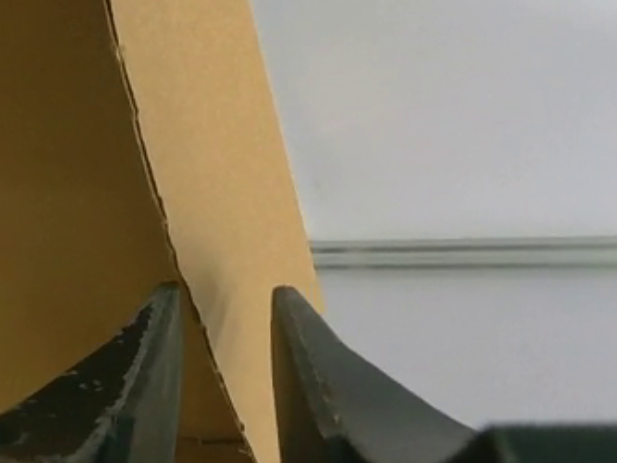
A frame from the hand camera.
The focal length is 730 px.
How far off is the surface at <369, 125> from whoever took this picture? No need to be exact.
That's 0.76 m.
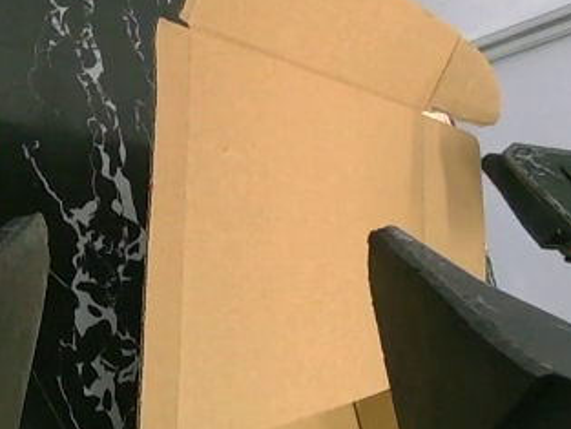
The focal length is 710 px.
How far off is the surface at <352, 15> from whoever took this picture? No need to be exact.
That's 0.38 m.
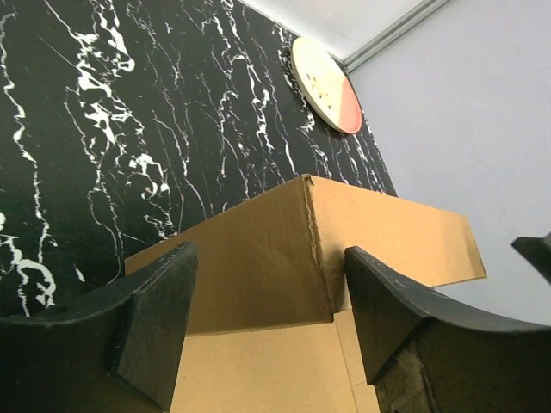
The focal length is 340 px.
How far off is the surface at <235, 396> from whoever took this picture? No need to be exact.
That's 0.28 m.
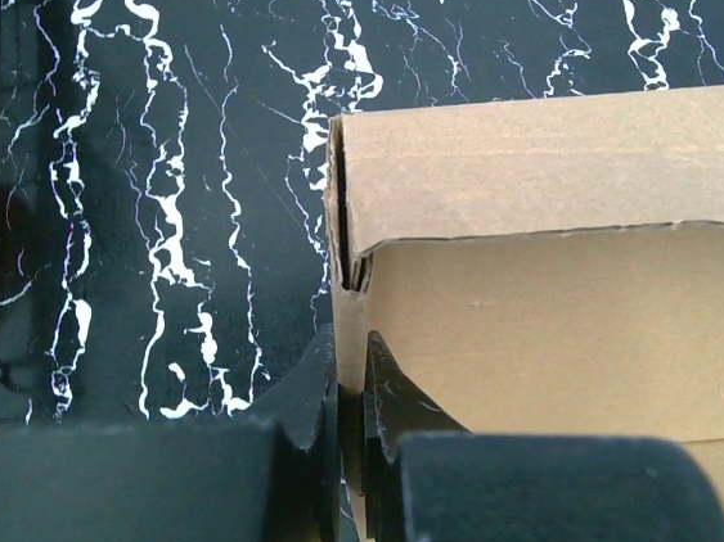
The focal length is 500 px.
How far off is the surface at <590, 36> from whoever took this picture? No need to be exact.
That's 0.34 m.
